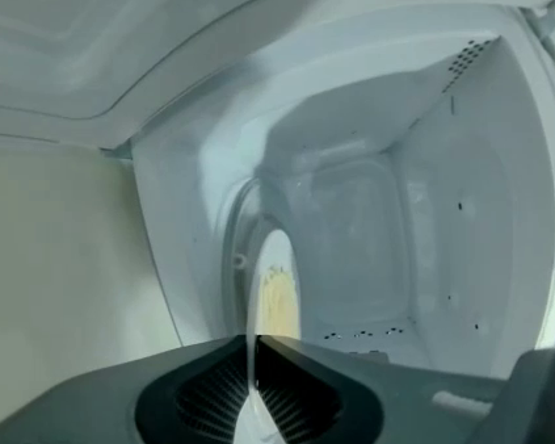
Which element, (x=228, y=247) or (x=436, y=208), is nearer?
(x=228, y=247)

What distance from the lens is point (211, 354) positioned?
2.90 inches

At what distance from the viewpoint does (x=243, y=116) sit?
101 millimetres

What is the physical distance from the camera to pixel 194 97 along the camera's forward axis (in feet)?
0.265

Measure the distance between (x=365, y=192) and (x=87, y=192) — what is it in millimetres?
342

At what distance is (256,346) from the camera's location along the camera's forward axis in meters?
0.095

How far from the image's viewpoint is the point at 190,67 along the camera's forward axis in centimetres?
6.4

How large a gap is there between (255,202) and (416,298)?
0.971ft

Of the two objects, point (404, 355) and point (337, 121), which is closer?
point (337, 121)

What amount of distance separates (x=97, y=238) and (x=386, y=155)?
34.9 centimetres

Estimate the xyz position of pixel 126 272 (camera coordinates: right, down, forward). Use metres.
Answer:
(-0.091, 0.029, 0.098)

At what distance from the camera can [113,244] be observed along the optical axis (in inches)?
3.68

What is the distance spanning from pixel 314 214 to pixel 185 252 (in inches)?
10.37

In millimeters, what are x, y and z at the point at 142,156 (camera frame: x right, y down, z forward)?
(-78, -40, 99)

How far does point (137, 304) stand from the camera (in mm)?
99

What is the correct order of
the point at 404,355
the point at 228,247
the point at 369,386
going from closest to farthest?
the point at 369,386, the point at 228,247, the point at 404,355

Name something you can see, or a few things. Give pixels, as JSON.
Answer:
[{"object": "plate", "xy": [272, 289]}]

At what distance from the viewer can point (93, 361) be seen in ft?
0.206
